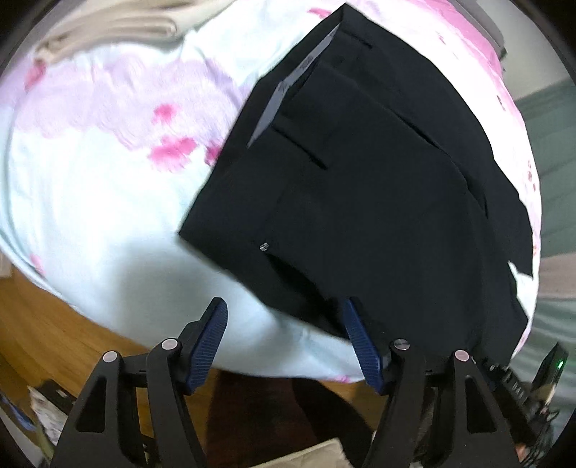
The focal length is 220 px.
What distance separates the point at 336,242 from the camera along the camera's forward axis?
0.432ft

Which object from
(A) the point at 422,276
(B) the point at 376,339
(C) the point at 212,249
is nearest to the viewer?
(B) the point at 376,339

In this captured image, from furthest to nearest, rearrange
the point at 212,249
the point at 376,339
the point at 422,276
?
the point at 422,276
the point at 212,249
the point at 376,339

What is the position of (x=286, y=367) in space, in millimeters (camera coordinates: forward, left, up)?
(160, -2, -99)

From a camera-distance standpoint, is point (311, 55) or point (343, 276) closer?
point (343, 276)

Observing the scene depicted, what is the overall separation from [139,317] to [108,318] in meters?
0.031

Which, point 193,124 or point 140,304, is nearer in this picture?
point 140,304

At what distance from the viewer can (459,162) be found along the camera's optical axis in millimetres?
211

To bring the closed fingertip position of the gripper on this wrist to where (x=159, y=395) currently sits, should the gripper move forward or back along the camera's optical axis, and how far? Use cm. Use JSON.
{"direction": "back", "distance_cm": 8.4}

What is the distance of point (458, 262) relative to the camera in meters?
0.184

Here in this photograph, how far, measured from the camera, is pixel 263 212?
0.401ft

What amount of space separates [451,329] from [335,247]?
7.08 inches

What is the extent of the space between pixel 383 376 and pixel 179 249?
137 mm

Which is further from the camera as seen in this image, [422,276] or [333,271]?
[422,276]

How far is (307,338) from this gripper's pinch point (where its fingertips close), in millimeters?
50

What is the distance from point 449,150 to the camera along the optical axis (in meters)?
0.206

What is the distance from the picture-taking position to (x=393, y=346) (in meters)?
0.070

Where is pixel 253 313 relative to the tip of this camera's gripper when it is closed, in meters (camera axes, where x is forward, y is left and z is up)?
(0.018, 0.021, -0.012)

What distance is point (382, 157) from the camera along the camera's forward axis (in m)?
0.158

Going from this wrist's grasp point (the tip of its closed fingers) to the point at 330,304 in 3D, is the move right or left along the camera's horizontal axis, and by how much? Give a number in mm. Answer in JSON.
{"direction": "right", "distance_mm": 28}

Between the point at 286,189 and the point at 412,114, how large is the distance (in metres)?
0.196

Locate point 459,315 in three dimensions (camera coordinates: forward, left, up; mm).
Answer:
(182, -198, -79)

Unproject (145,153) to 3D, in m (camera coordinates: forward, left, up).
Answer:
(0.144, 0.112, 0.074)

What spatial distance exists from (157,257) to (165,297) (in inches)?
1.11

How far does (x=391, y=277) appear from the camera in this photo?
0.484 feet

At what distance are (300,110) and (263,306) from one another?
0.141 m

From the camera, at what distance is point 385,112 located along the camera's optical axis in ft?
0.535
